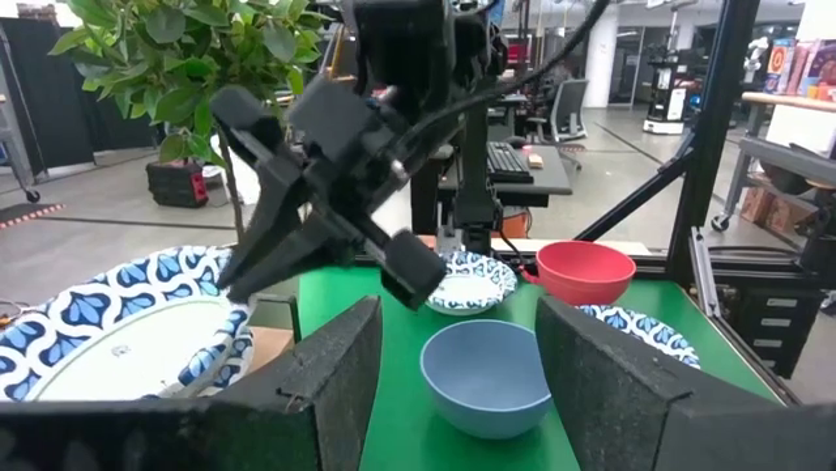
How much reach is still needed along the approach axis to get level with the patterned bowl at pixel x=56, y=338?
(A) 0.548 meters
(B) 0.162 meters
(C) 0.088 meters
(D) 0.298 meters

B

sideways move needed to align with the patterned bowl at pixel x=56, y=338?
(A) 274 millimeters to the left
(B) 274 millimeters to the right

A

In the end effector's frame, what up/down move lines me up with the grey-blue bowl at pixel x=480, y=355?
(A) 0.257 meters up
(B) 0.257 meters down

B

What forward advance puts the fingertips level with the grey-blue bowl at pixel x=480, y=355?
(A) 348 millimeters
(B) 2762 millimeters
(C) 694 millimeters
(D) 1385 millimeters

A

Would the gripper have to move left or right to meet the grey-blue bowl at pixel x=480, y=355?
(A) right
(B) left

A

